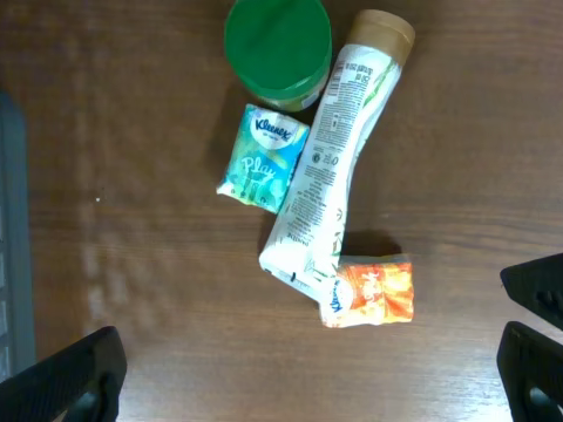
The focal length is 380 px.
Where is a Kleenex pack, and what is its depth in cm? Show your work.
Position in the image: (270, 141)
Edge pixels: (247, 204), (279, 114)
Span in the image = √((279 − 247)² + (204 − 114)²) = 96 px
Actual span ≈ 7.4 cm
Distance = focal length × actual span ÷ span in the image = 380 × 7.4 ÷ 96 = 29.3 cm
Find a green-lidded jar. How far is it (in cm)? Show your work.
Position in the image: (278, 29)
Edge pixels: (228, 56), (330, 56)
Span in the image = 330 − 228 = 102 px
Actual span ≈ 6.2 cm
Distance = focal length × actual span ÷ span in the image = 380 × 6.2 ÷ 102 = 23.1 cm
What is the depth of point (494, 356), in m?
0.33
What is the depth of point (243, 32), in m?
0.23
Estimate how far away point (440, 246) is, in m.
0.32
